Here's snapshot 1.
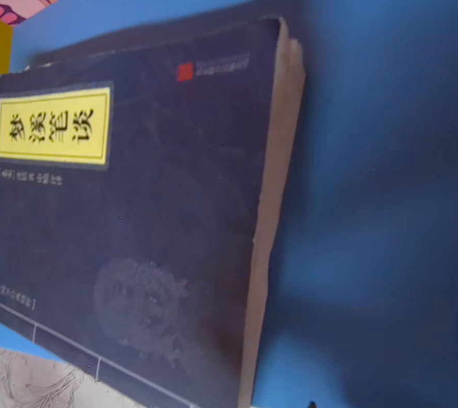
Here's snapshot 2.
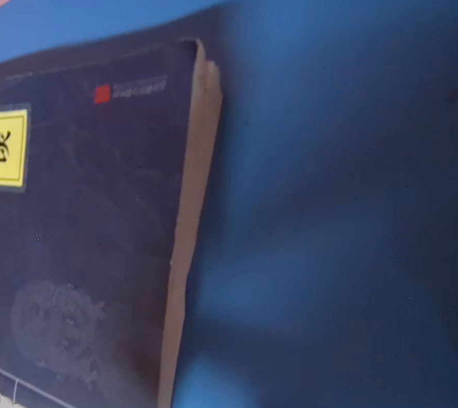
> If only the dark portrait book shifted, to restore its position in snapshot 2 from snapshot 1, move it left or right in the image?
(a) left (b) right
(a)
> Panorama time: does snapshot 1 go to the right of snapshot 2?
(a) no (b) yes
(a)
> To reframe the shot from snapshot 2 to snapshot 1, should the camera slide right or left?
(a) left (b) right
(a)
